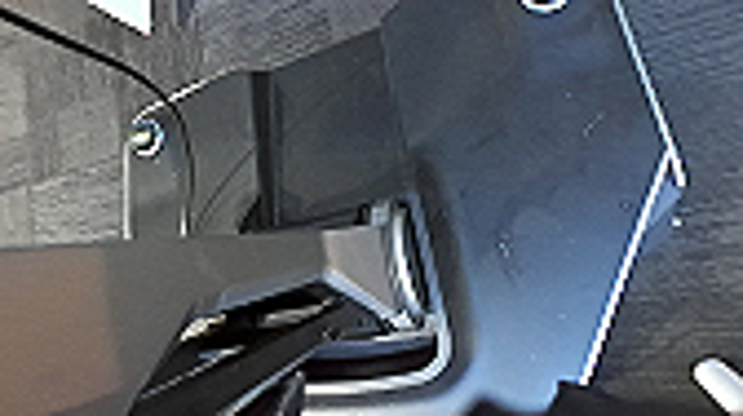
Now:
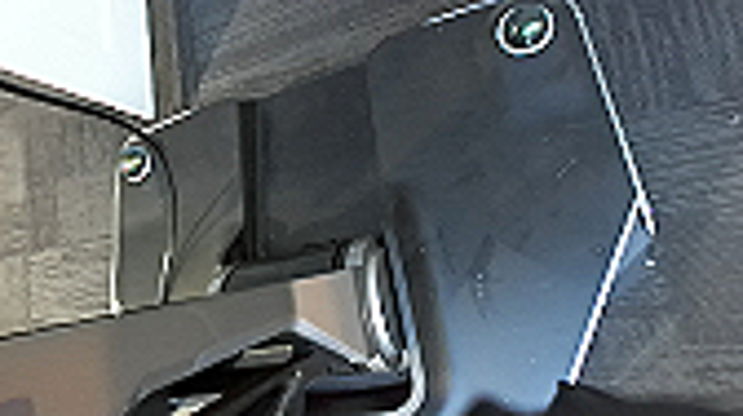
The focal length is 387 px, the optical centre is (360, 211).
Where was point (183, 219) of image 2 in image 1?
[201, 187]
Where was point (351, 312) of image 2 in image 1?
[378, 266]
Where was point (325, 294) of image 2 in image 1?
[353, 246]
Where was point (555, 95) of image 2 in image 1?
[579, 50]
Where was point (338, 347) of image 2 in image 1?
[366, 299]
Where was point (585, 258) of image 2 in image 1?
[613, 214]
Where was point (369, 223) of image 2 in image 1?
[389, 187]
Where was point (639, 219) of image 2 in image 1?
[669, 171]
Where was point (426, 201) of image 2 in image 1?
[448, 162]
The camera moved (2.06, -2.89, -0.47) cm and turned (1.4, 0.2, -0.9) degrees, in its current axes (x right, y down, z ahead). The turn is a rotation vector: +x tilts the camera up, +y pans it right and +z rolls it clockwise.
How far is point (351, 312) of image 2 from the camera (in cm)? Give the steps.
Same point in image 1: (378, 266)
Lens distortion: small
With the camera's turn undone = (378, 266) rotated by (-1.4, -0.2, 0.9) degrees = (376, 276)
Shift in y = 276 - 312 = -36 px
Pixels from centre = 276 - 211 = 65 px
Depth = (focal length · move down - pixels from centre · move ahead) / shift = (387 · (-2.89) - 65 · (-0.47)) / (-36) = (-1118.43 - (-30.55)) / (-36) = -1087.88 / (-36) = 30.2 cm
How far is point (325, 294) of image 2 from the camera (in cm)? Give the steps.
Same point in image 1: (353, 246)
Lens distortion: small
With the camera's turn undone = (353, 246) rotated by (-1.4, -0.2, 0.9) degrees = (351, 255)
Shift in y = 255 - 294 = -39 px
Pixels from centre = 255 - 211 = 44 px
Depth = (focal length · move down - pixels from centre · move ahead) / shift = (387 · (-2.89) - 44 · (-0.47)) / (-39) = (-1118.43 - (-20.68)) / (-39) = -1097.75 / (-39) = 28.1 cm
